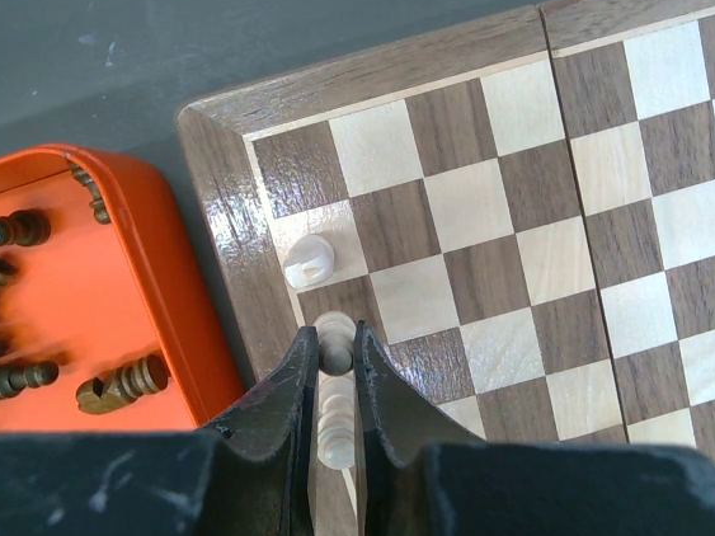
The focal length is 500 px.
Measured in 3D, the distance from the pale rook at (309, 261) to the spot at pixel (553, 198) is 0.102 metres.
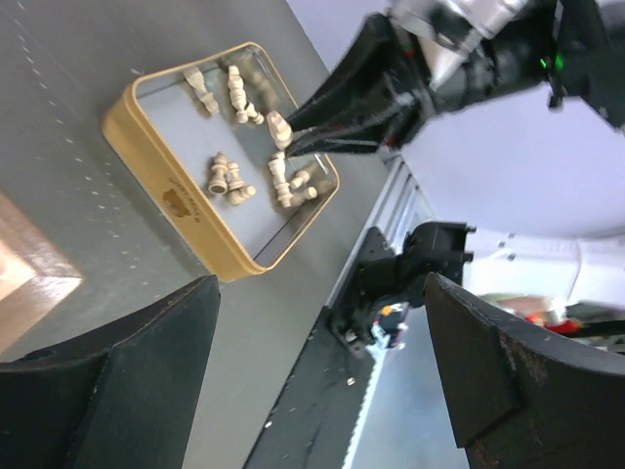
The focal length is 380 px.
Measured in 3D, the distance from the spot at pixel (491, 76) to the spot at pixel (207, 140) is 0.261 metres.
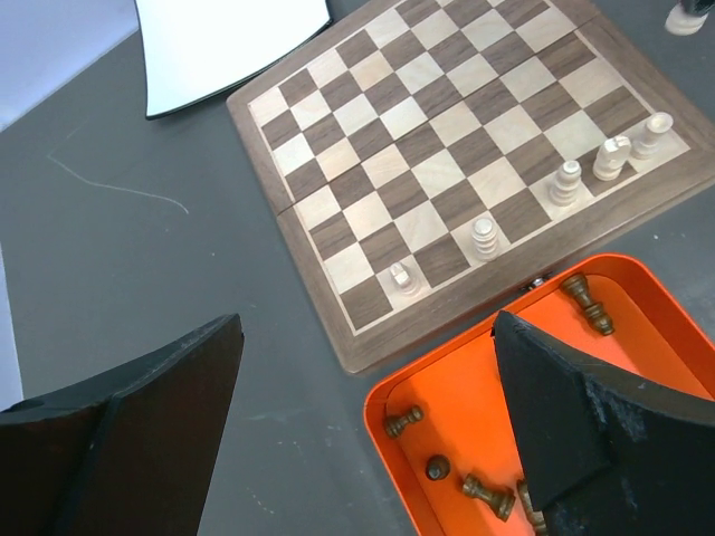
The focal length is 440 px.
Measured in 3D, the distance from the spot at pixel (587, 436) to the chessboard at (447, 101) is 0.300 metres.
